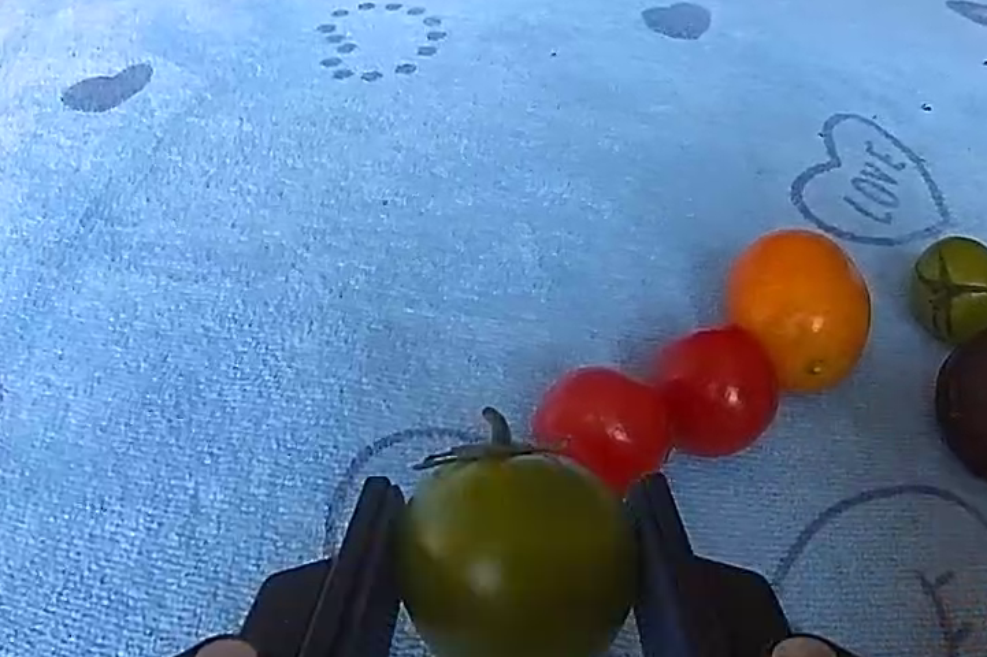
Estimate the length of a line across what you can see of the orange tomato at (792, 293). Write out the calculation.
Physical span ≈ 3.8 cm
Endpoints: (753, 242), (851, 369)
Span in the image = √((851 - 753)² + (369 - 242)²) = 160 px
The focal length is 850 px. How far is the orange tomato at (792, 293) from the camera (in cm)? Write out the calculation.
Distance from the camera = focal length × physical span / span in the image = 850 × 3.8 / 160 = 20.2 cm
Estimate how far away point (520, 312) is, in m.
0.209
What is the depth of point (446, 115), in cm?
27.3
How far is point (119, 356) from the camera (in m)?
0.185
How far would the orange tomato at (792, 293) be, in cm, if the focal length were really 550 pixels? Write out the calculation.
Distance from the camera = focal length × physical span / span in the image = 550 × 3.8 / 160 = 13.1 cm
